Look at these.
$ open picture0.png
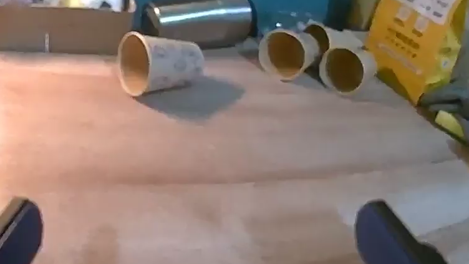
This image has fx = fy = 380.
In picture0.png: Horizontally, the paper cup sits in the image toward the left.
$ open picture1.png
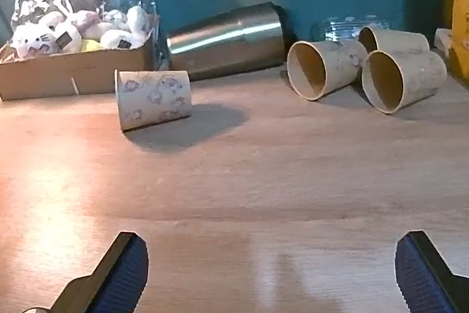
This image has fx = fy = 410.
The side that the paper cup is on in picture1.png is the left.
